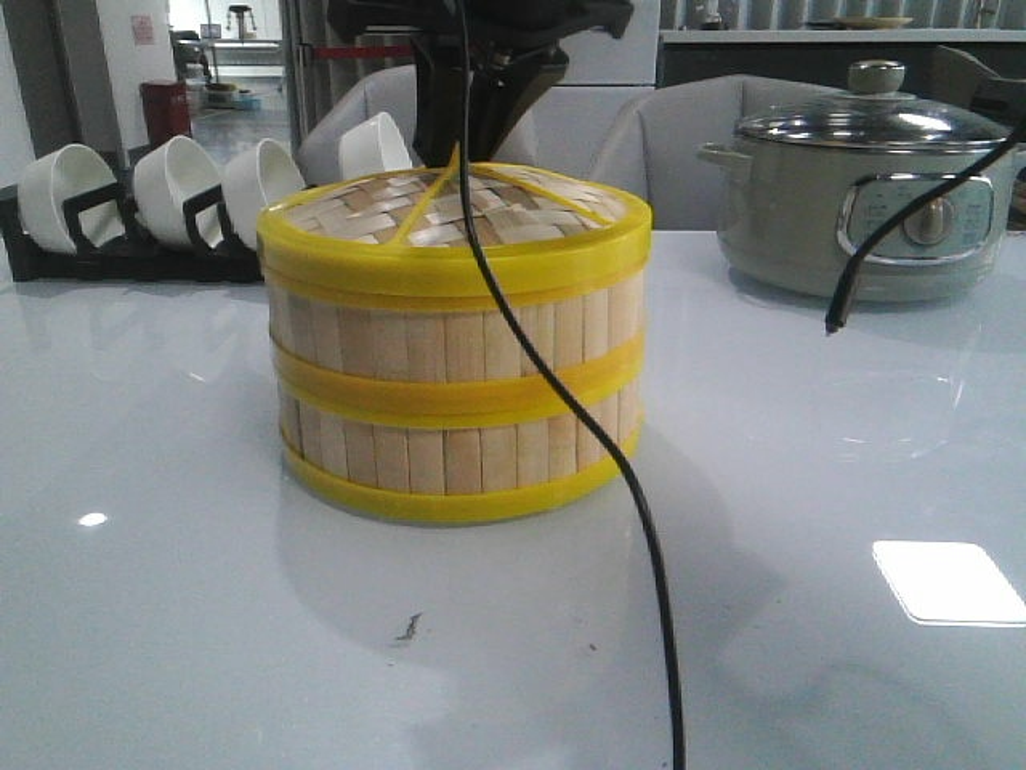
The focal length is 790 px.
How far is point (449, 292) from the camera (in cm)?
35.3
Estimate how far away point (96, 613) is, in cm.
34.5
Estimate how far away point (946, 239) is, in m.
0.633
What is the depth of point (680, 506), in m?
0.420
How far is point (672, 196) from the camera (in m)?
1.079
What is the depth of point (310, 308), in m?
0.380
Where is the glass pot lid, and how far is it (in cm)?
(876, 109), 69.9 cm
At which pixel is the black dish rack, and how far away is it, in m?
(109, 243), 0.844 m
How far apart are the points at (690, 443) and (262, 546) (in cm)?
25.4
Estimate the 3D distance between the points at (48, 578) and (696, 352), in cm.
45.0
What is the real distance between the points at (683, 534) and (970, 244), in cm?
42.2
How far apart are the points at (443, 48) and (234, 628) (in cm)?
27.7
